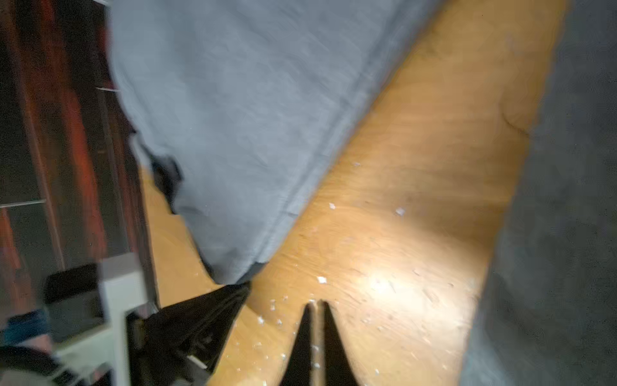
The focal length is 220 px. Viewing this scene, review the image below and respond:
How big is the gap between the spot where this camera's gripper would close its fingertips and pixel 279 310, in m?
0.123

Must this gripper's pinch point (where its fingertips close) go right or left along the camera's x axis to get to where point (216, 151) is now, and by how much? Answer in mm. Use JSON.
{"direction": "left", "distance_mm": 74}

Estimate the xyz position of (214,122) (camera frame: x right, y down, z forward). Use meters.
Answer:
(-0.072, -0.050, 0.166)

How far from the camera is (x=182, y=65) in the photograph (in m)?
0.177

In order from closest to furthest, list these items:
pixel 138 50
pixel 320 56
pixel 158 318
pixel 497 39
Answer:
pixel 497 39
pixel 320 56
pixel 158 318
pixel 138 50

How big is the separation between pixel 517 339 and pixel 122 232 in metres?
0.759

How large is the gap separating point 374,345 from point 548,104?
5.57 inches

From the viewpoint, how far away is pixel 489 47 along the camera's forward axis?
0.278 ft

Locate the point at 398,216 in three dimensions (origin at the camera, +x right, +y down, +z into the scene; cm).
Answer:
(4.9, 1.2, 11.7)

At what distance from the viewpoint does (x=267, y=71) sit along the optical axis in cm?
12.7

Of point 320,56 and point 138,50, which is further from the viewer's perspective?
point 138,50

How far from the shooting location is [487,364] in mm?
95

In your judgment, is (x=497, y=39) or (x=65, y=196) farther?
(x=65, y=196)

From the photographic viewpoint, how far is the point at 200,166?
19.4 cm

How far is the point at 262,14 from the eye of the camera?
0.408 ft

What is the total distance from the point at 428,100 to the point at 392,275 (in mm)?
88

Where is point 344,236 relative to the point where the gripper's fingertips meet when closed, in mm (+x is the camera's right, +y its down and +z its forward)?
(24, -23, 47)

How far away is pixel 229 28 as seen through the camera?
13.9 centimetres

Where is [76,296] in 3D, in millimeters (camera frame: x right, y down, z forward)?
(-141, 59, 131)

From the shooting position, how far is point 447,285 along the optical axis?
0.106m

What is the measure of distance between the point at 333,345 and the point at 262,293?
16.5 centimetres

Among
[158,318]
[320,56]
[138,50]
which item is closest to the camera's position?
[320,56]

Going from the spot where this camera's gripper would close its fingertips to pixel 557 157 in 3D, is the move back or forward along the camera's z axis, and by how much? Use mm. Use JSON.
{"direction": "back", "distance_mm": 23}

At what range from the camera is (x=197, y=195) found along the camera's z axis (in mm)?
211

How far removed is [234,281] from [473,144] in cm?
21.2

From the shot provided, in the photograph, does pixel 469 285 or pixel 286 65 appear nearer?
pixel 469 285

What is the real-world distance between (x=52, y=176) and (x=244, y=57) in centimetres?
62.8
